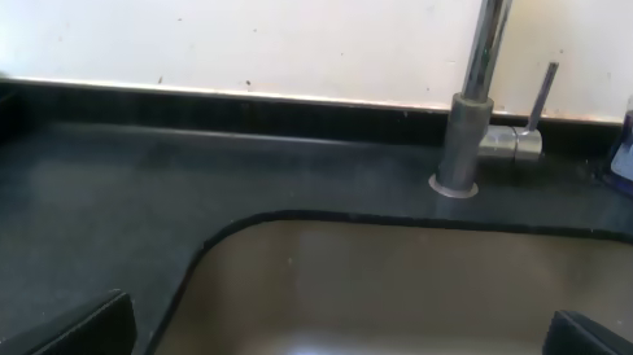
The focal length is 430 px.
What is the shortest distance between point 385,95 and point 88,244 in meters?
0.324

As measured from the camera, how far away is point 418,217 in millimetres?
373

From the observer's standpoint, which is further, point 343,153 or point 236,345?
point 343,153

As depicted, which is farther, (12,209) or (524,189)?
(524,189)

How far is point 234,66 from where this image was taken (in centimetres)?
47.2

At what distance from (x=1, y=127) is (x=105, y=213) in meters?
0.193

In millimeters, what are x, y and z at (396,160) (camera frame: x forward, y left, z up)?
(457, -87, 19)

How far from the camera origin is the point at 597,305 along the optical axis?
382 mm

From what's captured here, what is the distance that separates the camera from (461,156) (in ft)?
1.279

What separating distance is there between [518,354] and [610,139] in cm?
27.0

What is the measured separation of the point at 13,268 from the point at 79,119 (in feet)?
0.764

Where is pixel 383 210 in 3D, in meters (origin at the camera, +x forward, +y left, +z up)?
(0.378, -0.060, -0.030)

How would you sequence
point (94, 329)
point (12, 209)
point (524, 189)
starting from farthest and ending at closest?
1. point (524, 189)
2. point (12, 209)
3. point (94, 329)

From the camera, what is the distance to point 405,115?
468 millimetres

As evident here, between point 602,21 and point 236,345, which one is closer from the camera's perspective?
point 236,345

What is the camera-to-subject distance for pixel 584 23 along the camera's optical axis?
434 mm

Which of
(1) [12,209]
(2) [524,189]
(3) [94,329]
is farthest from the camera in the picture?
(2) [524,189]

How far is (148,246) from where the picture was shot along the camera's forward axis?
0.329 meters

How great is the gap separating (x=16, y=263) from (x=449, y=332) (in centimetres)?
38.2

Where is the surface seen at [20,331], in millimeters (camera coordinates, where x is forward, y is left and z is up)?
(265, 178, -93)

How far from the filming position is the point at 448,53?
1.479ft

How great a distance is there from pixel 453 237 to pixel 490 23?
0.186 meters

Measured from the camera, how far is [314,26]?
447 millimetres
